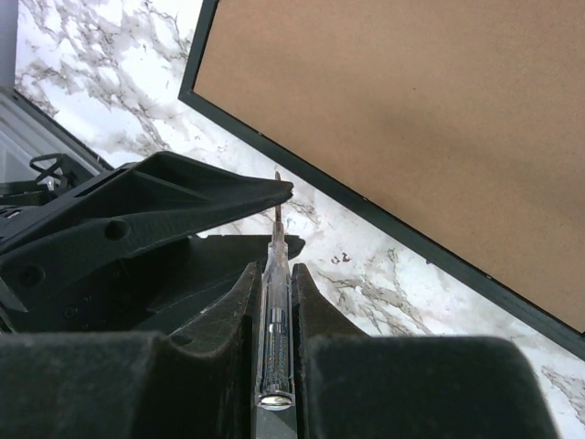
### Which is nearer to the camera, would you say: pixel (318, 44) or pixel (535, 145)?
[1] pixel (535, 145)
[2] pixel (318, 44)
[1] pixel (535, 145)

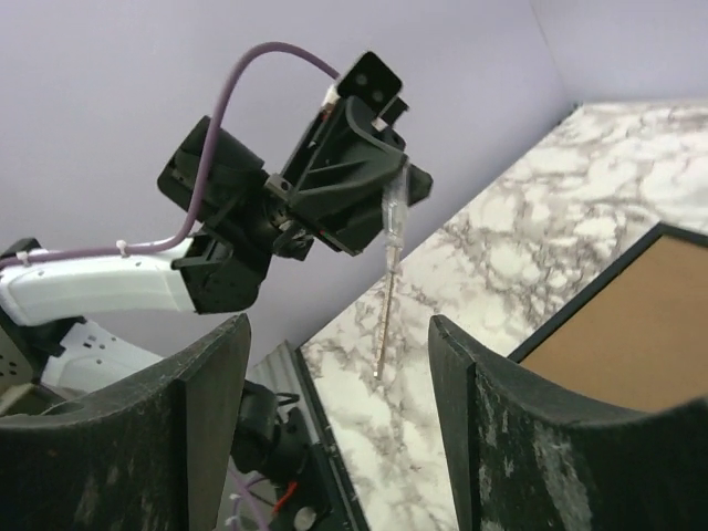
### Which is nearer to the camera, would you say: pixel (352, 158) or pixel (475, 460)?
[1] pixel (475, 460)
[2] pixel (352, 158)
[1] pixel (475, 460)

